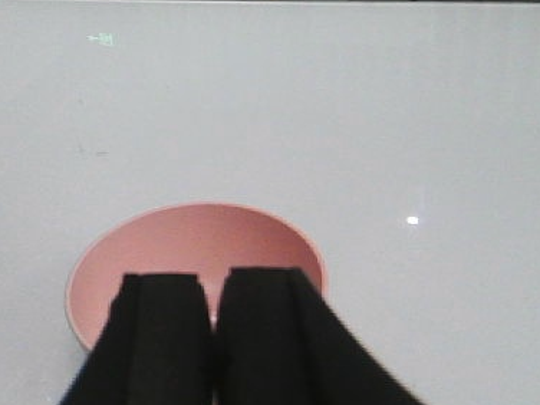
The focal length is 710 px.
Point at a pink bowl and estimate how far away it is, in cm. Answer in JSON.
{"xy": [206, 240], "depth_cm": 42.9}
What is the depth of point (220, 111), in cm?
66.1
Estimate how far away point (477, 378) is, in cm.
37.4
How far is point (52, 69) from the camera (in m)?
0.775
